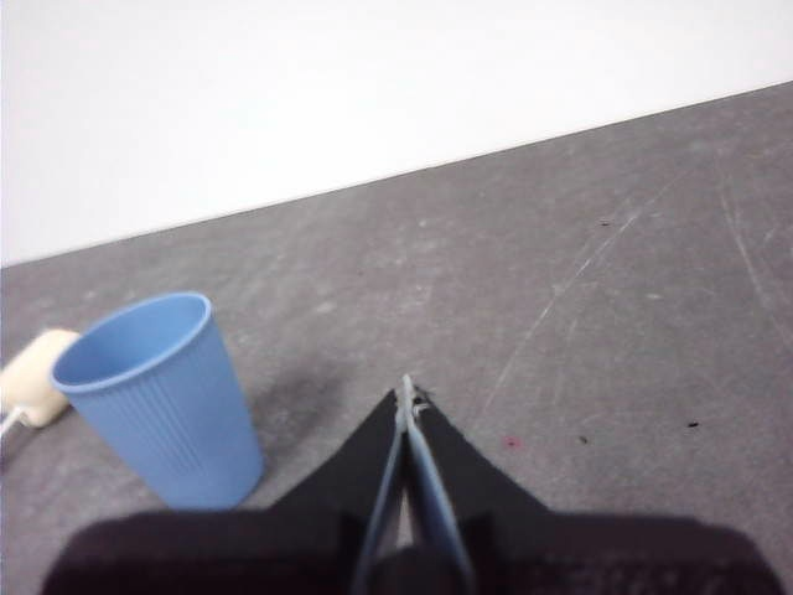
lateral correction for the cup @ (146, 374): left
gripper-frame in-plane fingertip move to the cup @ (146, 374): left by 4.6 inches, then down by 2.1 inches
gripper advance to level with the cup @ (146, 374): 4.3 inches
